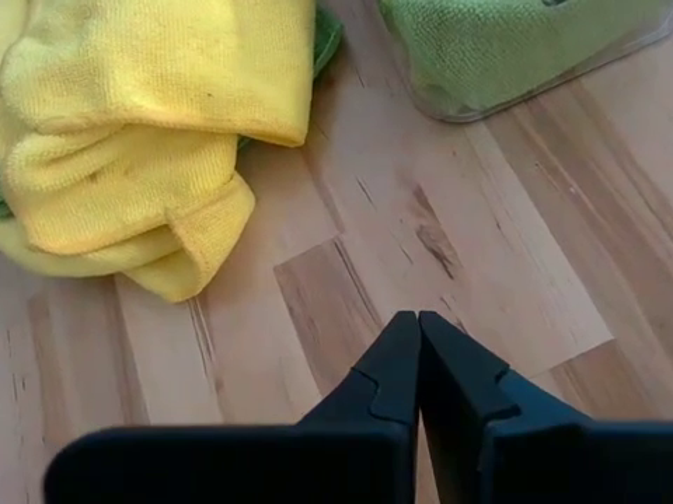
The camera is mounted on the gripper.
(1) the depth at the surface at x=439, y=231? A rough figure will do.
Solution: From where the picture was taken, the surface at x=439, y=231 is about 223 mm away.
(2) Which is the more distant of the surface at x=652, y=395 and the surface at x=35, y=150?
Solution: Between the surface at x=652, y=395 and the surface at x=35, y=150, the object deeper in the scene is the surface at x=35, y=150.
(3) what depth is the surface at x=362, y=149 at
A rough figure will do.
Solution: The depth of the surface at x=362, y=149 is 248 mm.
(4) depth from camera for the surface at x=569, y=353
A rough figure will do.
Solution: From the viewpoint of this photo, the surface at x=569, y=353 is 191 mm away.
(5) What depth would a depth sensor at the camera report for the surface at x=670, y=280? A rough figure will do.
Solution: The surface at x=670, y=280 appears at a camera distance of 186 mm.
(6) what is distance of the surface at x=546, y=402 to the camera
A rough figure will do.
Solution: The surface at x=546, y=402 has a depth from the camera of 61 mm.
